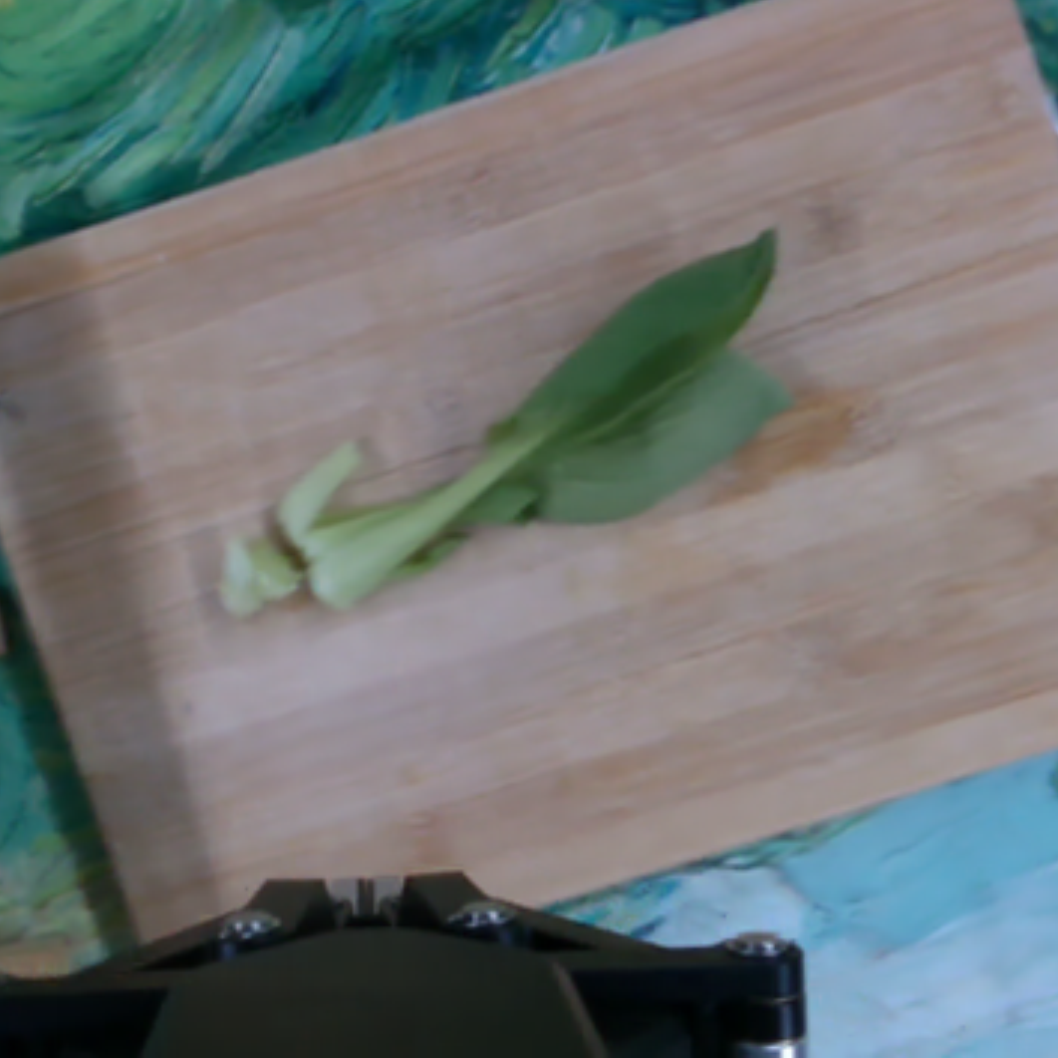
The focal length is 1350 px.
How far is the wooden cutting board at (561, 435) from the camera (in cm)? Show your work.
Actual size ~ 23.7 cm
Opposite edges: (452, 109), (700, 852)
Size in the image = sqrt((700 - 452)**2 + (852 - 109)**2) = 783 px
Distance from the camera = focal length * actual size / size in the image = 1350 * 23.7 / 783 = 40.9 cm
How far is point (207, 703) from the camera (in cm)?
41.4
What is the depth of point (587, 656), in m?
0.408
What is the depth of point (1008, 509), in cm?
40.2
